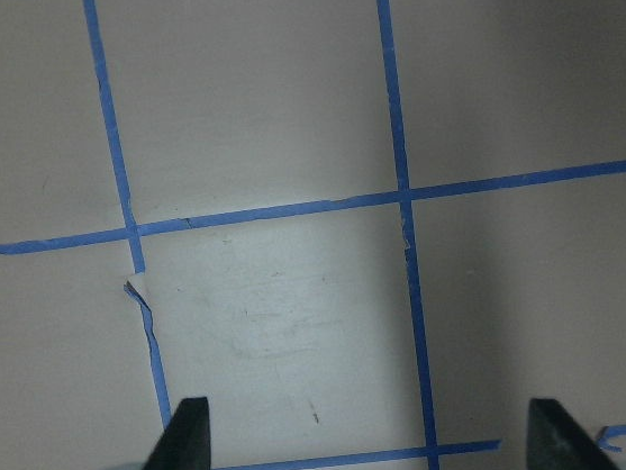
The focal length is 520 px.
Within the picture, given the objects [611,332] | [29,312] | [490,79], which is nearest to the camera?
[490,79]

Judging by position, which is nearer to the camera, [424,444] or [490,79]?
[490,79]

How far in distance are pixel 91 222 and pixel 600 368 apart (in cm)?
47.4

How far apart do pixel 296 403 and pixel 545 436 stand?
0.377m

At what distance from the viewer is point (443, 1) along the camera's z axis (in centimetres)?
42.0

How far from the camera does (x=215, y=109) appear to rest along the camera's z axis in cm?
44.6

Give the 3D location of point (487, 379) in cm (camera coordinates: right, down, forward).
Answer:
(15.8, 13.1, 47.2)

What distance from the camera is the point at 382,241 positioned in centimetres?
45.7

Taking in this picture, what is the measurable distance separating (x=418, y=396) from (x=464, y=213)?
0.173 metres

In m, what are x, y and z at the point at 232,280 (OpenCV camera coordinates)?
(-0.073, 0.041, 0.471)

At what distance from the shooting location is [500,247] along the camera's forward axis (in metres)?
0.451

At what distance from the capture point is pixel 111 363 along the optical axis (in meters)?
0.492

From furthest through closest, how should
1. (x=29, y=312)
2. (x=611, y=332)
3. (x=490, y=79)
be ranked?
(x=29, y=312)
(x=611, y=332)
(x=490, y=79)

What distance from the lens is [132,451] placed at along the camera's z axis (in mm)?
505

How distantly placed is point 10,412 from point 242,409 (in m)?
0.223

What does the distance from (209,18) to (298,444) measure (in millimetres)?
389

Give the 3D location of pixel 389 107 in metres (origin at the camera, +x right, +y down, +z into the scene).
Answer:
(0.065, -0.108, 0.437)

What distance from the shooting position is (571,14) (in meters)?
0.416

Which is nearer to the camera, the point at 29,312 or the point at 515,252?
the point at 515,252

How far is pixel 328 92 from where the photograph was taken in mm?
438

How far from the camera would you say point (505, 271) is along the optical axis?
45.5 centimetres

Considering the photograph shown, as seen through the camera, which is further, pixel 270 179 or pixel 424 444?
pixel 424 444

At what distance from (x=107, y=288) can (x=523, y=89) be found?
40.3 centimetres
